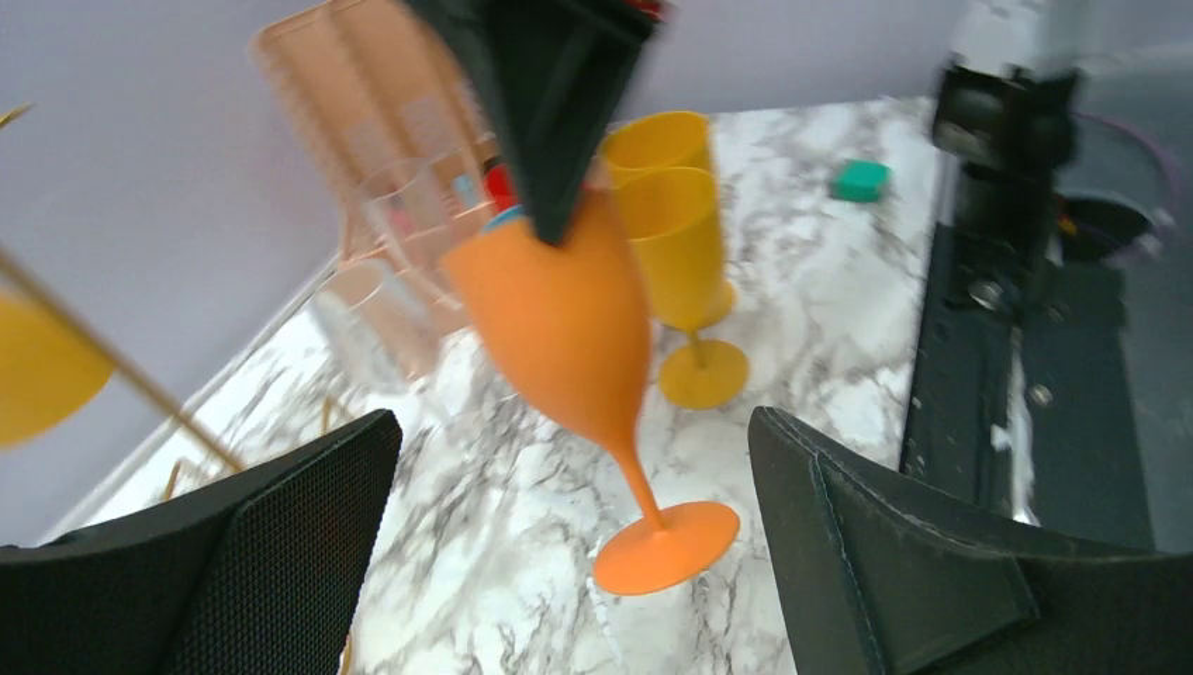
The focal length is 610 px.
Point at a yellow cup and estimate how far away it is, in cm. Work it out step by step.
Position in the image: (668, 196)
Opposite edges: (662, 169), (705, 408)
Size in the image = √((705 − 662)² + (408 − 169)²) = 243 px
Actual size ≈ 18.5 cm
Depth = focal length × actual size / size in the image = 610 × 18.5 / 243 = 46.4 cm
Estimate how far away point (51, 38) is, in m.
0.567
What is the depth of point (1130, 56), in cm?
63.1
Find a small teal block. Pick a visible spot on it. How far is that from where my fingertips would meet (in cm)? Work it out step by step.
Where the fingertips would meet: pixel (572, 422), depth ≈ 14.9 cm
Small teal block: pixel (858, 186), depth ≈ 58.9 cm
Ahead = object depth − fingertip depth = 58.9 − 14.9 = 44.0 cm
Right of the fingertips ≈ 25.7 cm
Down from the fingertips ≈ -17.3 cm
Distance = √(ahead² + right² + down²) = √(44.0² + 25.7² + (-17.3)²) = 53.8 cm
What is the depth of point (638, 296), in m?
0.262
